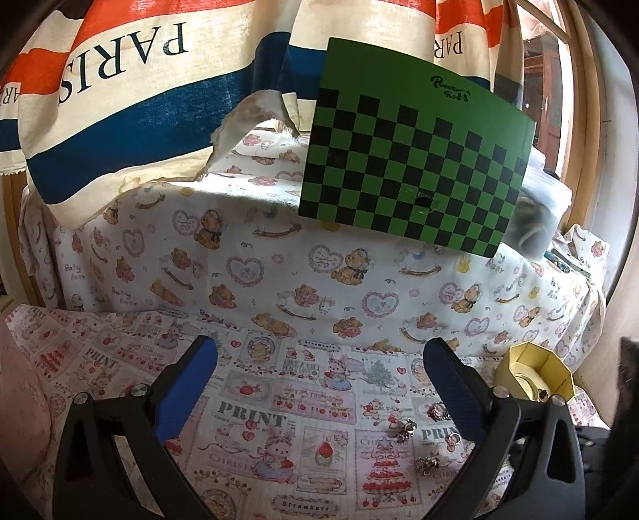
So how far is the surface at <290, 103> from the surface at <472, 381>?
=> Around 0.210 m.
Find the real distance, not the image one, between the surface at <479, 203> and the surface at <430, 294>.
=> About 0.102 m.
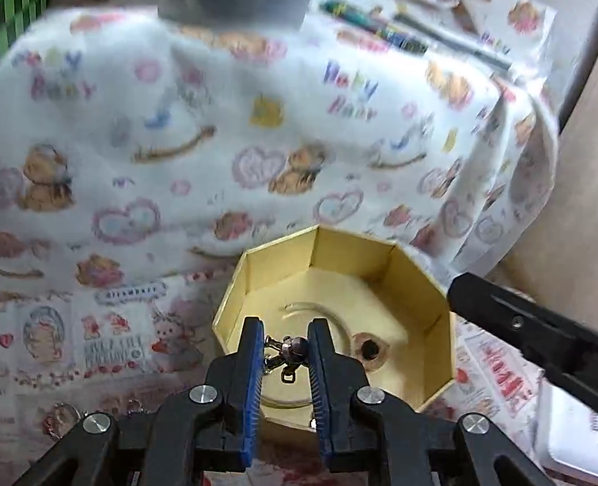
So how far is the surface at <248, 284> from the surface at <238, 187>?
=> Around 0.060 m.
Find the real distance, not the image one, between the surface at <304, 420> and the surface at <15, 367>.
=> About 0.164 m.
